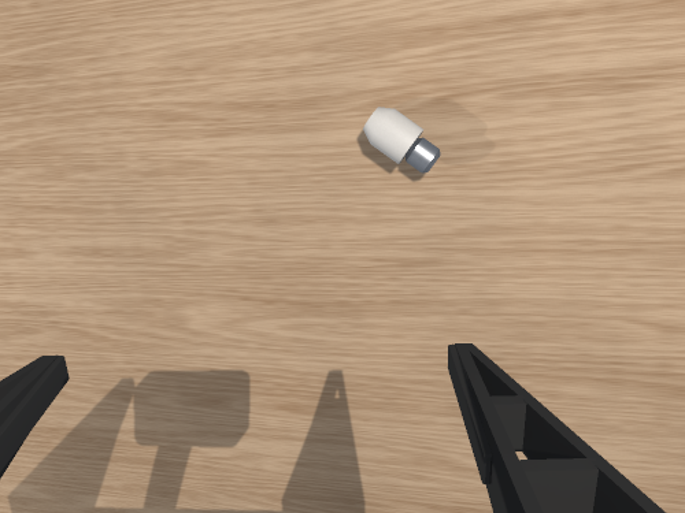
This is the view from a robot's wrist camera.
**Question:** depth of the plug @ (400, 138)
(A) 11.0 in
(B) 5.7 in
**Answer:** (A)

**Question:** Next, the distance between point (548, 342) and the plug @ (400, 138).
(A) 11.7 in
(B) 7.8 in
(C) 5.3 in
**Answer:** (C)

**Question:** How far into the scene is point (421, 352), counting from the camera?
(A) 13.2 in
(B) 6.2 in
(C) 28.3 in
**Answer:** (A)

**Question:** Could you estimate how far point (397, 442) is from the camera?
(A) 60.6 in
(B) 14.1 in
(C) 29.2 in
**Answer:** (B)

**Question:** Based on this photo, what's the distance between point (540, 182) and point (408, 178)?
(A) 3.8 in
(B) 2.5 in
**Answer:** (B)

**Question:** distance camera point (540, 182)
(A) 3.9 in
(B) 11.4 in
(C) 6.7 in
**Answer:** (B)

